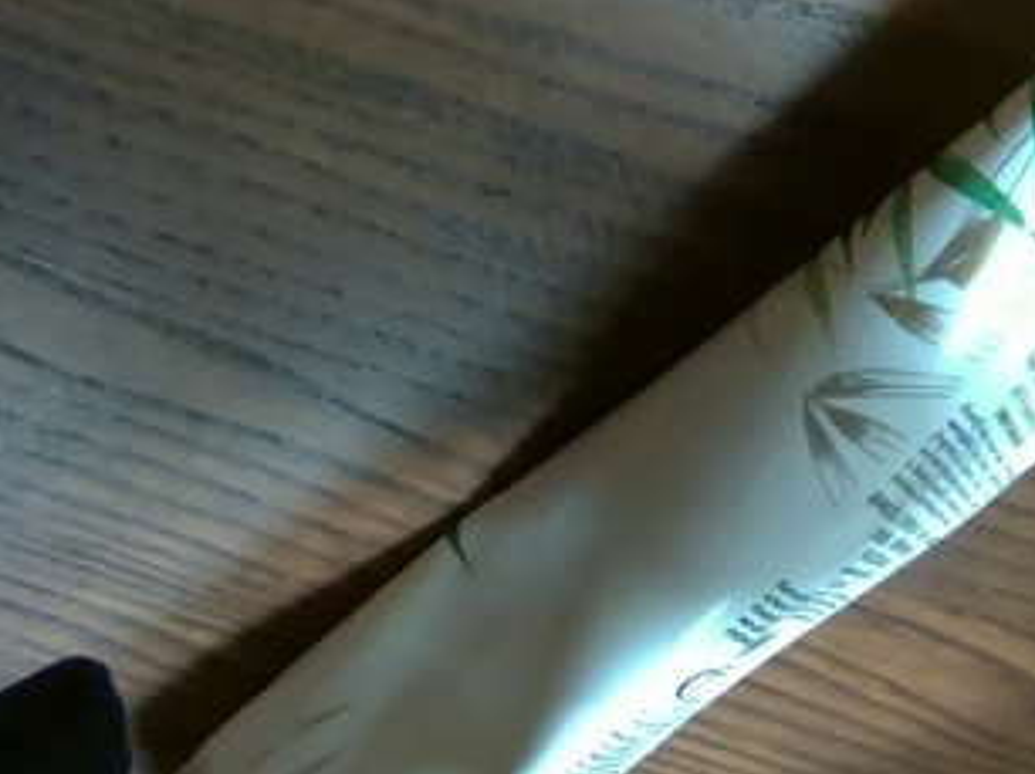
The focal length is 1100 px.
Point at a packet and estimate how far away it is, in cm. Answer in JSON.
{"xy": [925, 359], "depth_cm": 12.7}
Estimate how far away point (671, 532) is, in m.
0.135
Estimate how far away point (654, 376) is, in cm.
17.0
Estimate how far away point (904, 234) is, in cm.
12.8
